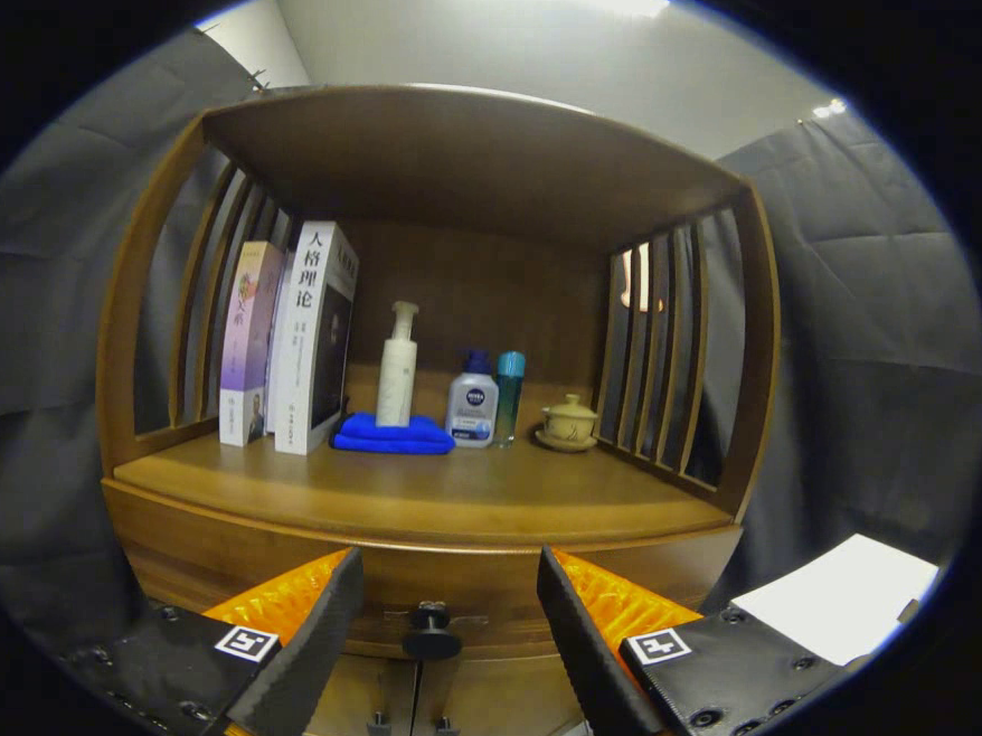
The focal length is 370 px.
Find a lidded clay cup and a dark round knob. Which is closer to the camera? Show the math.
Lidded clay cup: at (567, 424), depth: about 48.7 cm
Dark round knob: at (430, 632), depth: about 17.9 cm
Depths: 17.9 < 48.7
Closer: dark round knob
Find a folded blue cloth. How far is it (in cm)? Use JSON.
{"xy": [392, 433], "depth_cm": 38.9}
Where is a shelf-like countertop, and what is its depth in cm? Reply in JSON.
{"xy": [421, 486], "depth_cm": 29.8}
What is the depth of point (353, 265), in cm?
43.1
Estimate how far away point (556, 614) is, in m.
0.107
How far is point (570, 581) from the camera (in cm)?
11.4
